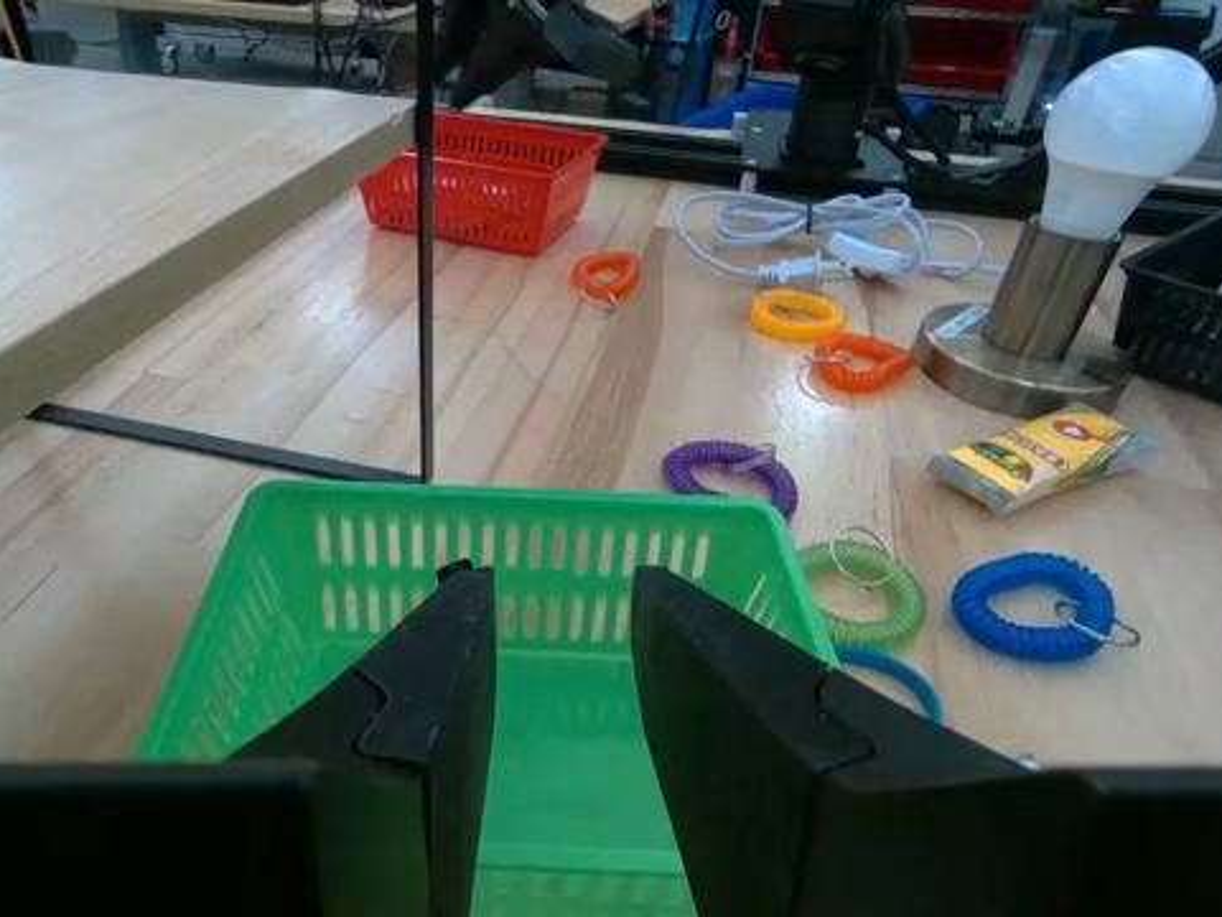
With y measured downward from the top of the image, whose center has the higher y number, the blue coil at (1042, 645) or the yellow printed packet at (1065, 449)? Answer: The blue coil.
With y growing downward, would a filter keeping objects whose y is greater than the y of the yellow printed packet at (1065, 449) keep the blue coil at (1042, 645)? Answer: Yes.
